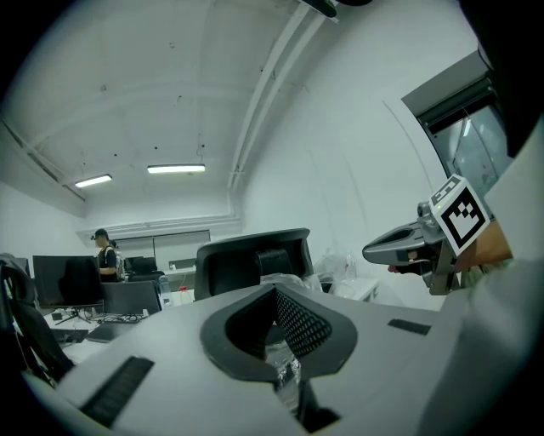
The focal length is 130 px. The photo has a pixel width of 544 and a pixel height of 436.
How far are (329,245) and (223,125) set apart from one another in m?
2.625

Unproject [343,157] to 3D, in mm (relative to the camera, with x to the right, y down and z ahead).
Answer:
(563, -476, 881)

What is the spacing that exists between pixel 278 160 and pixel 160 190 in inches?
126.17

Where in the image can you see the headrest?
[253, 260]

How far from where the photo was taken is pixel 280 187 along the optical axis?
1793mm

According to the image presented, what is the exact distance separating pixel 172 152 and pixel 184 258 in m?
2.594

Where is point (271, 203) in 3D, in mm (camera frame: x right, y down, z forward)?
(-12, -246, 2053)

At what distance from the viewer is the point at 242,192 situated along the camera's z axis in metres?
3.453

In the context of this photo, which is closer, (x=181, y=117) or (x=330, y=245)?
(x=330, y=245)

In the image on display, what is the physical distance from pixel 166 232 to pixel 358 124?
4109 millimetres

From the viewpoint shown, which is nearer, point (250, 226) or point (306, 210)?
point (306, 210)

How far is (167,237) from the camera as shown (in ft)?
9.350

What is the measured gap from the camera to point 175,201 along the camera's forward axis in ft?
9.364

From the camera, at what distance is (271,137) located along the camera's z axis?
1.885m

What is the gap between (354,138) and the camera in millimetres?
760

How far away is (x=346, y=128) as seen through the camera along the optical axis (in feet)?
2.621

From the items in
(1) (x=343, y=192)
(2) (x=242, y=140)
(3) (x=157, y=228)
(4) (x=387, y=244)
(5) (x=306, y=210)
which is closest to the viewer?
(4) (x=387, y=244)

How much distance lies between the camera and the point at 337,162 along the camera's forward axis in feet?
3.084
